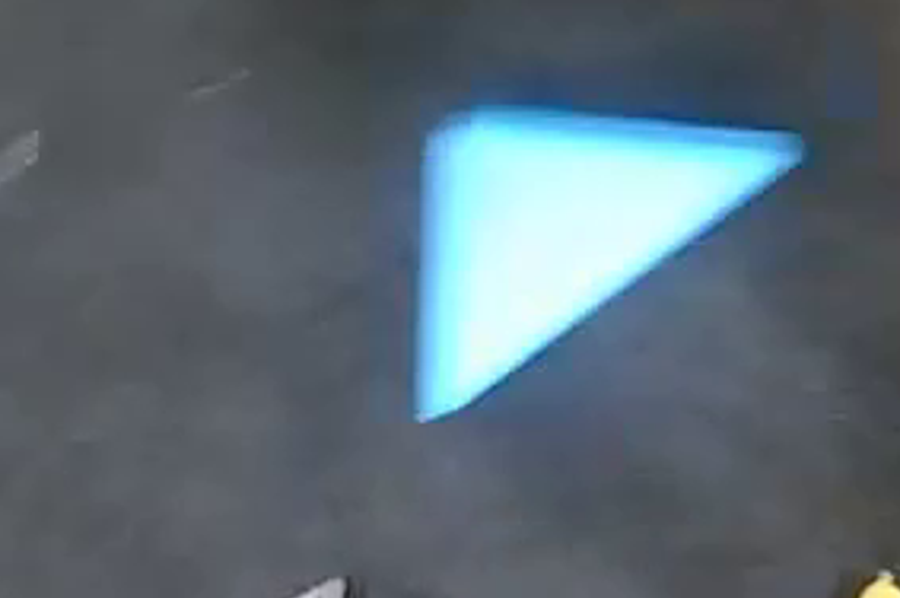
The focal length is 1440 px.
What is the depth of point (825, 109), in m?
0.158
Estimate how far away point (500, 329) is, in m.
0.169
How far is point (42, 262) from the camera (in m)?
0.171
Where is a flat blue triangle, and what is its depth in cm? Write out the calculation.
Pixel: (567, 233)
Edges: (485, 108), (620, 293)
Size in the image = √((620 - 485)² + (293 - 108)²) = 229 px
True size ≈ 2.6 cm
Depth = focal length × true size / size in the image = 1440 × 2.6 / 229 = 16.3 cm
